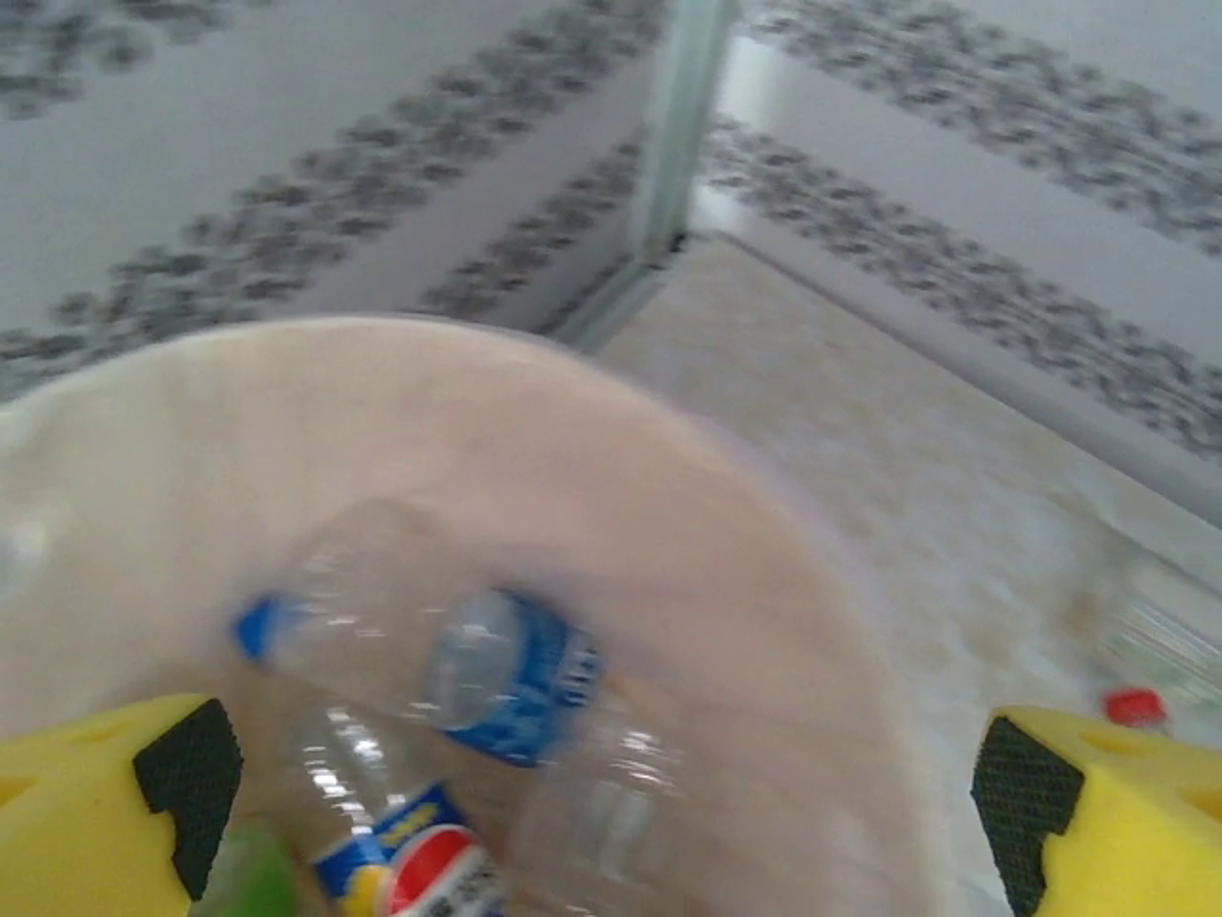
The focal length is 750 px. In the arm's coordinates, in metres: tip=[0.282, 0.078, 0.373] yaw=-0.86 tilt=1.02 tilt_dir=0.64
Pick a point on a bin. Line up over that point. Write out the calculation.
Bin: pixel (631, 478)
Going straight down, the gripper lands at: (514, 889)
Gap right in the picture ≈ 0.020 m
Gap up in the picture ≈ 0.096 m
Picture right, in the arm's axes = (cos(yaw), sin(yaw)) = (cos(-0.86), sin(-0.86)) = (0.652, -0.758)
Picture up, in the arm's axes = (-sin(yaw), cos(yaw)) = (0.758, 0.652)
Move = gap right · picture right + gap up · picture up = 0.020 · (0.652, -0.758) + 0.096 · (0.758, 0.652) = (0.086, 0.047) m
Goal = tip + move = (0.282, 0.078) + (0.086, 0.047) = (0.368, 0.125) m
Distance to move = √(0.086² + 0.047²) = 0.098 m
Lined up already (within 0.02 m)? 0.098 ≥ 0.02, so no
